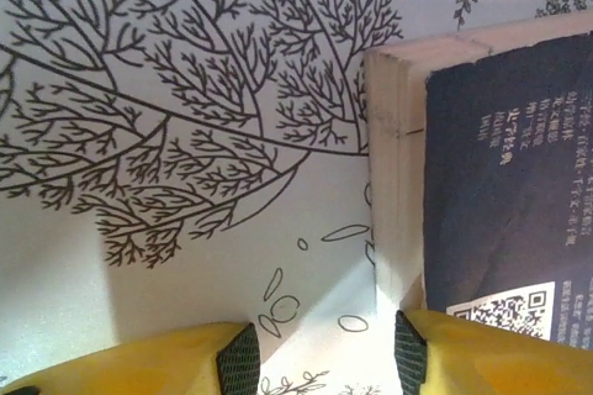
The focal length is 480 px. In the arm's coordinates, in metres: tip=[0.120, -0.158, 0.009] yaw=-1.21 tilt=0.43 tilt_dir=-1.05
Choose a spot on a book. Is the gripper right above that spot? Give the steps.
Book: pixel (543, 147)
Spot straight below the gripper: (327, 322)
Error right in the picture ≈ 0.035 m
Error up in the picture ≈ 0.037 m
Picture right, in the arm's axes = (cos(yaw), sin(yaw)) = (cos(-1.21), sin(-1.21)) = (0.353, -0.936)
Picture up, in the arm's axes = (-sin(yaw), cos(yaw)) = (0.936, 0.353)
Move = error right × picture right + error up × picture up = 0.035 × (0.353, -0.936) + 0.037 × (0.936, 0.353) = (0.047, -0.020) m
Target = tip + move = (0.120, -0.158) + (0.047, -0.020) = (0.167, -0.178) m
Distance to move = √(0.047² + (-0.020)²) = 0.051 m
Lined up (within 0.02 m)? 0.051 ≥ 0.02, so no
